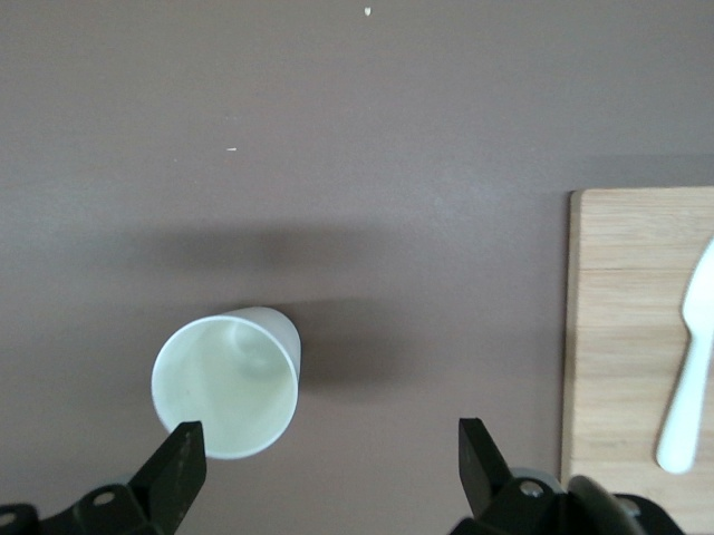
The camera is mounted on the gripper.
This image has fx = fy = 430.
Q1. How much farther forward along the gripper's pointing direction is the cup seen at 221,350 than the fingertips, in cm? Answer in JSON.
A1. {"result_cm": 12.4}

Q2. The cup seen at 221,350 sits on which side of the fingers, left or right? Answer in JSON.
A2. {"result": "left"}

